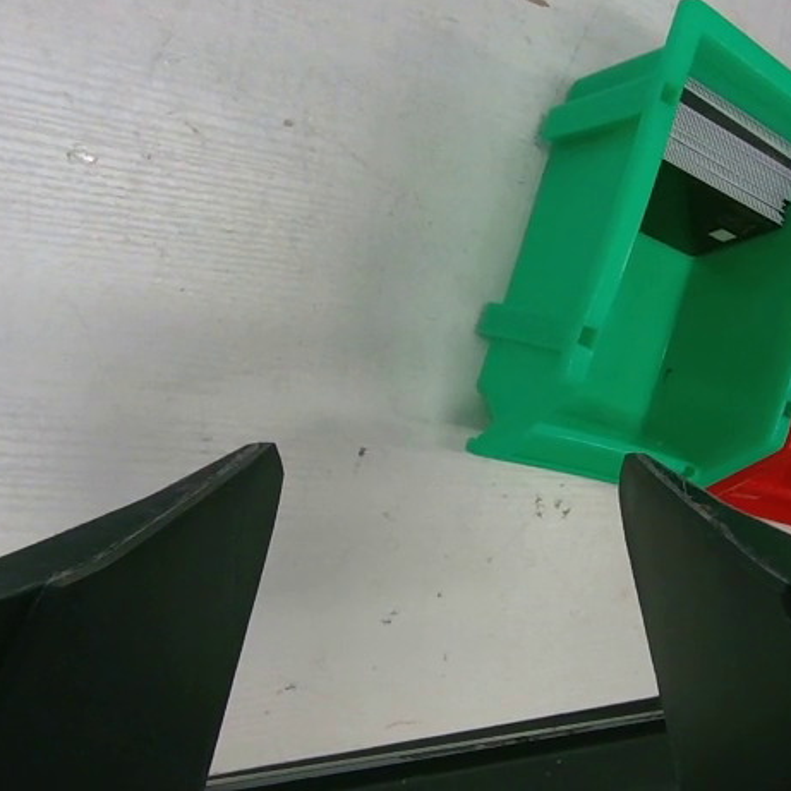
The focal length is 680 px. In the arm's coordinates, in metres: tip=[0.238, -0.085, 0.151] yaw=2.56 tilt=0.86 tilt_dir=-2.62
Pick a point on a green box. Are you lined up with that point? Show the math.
Green box: pixel (635, 345)
Going straight down, the gripper lands at: (302, 385)
Offset right in the image ≈ 0.167 m
Offset up in the image ≈ 0.009 m
Image right, in the arm's axes = (cos(yaw), sin(yaw)) = (cos(2.56), sin(2.56)) = (-0.836, 0.549)
Image up, in the arm's axes = (-sin(yaw), cos(yaw)) = (-0.549, -0.836)
Move = offset right × image right + offset up × image up = 0.167 × (-0.836, 0.549) + 0.009 × (-0.549, -0.836) = (-0.145, 0.084) m
New position = tip + move = (0.238, -0.085) + (-0.145, 0.084) = (0.093, -0.001) m
Distance to move = √((-0.145)² + 0.084²) = 0.168 m
Lined up (within 0.02 m)? 0.168 ≥ 0.02, so no
